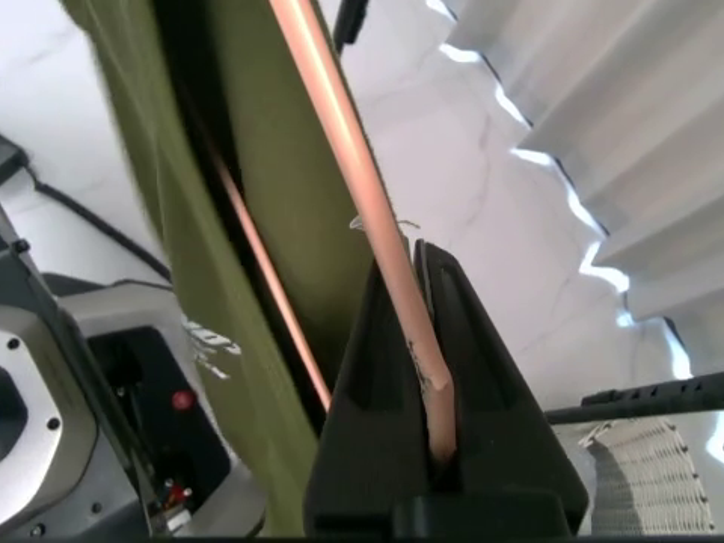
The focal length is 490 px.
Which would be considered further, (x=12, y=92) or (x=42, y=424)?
(x=12, y=92)

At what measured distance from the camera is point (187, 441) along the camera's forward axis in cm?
74.9

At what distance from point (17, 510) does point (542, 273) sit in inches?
50.52

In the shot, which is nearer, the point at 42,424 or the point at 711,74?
the point at 42,424

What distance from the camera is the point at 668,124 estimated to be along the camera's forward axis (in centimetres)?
114.7

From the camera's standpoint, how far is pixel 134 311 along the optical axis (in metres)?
0.794

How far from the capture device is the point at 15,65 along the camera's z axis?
113.8 cm

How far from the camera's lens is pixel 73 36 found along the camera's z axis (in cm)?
119.7

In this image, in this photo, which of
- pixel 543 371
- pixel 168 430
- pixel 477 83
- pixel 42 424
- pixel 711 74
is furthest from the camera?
pixel 477 83

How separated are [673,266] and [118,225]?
4.442 feet

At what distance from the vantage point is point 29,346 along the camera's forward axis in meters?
0.327

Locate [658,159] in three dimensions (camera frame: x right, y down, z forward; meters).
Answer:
(0.746, -0.283, 1.204)

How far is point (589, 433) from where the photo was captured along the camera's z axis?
2.277 feet

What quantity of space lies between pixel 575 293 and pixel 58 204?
4.306ft

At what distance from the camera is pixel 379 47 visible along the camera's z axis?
4.831 ft

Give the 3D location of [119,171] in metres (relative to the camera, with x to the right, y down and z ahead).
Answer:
(-0.552, -0.229, 1.117)

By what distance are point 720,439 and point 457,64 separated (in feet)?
4.403

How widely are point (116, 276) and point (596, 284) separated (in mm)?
1251

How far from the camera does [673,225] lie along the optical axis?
3.765 ft

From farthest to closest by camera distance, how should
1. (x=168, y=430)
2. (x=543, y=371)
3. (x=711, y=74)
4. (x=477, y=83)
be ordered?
(x=477, y=83) → (x=543, y=371) → (x=711, y=74) → (x=168, y=430)

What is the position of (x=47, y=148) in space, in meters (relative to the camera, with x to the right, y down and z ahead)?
(-0.702, -0.275, 1.092)

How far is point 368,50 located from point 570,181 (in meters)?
0.728
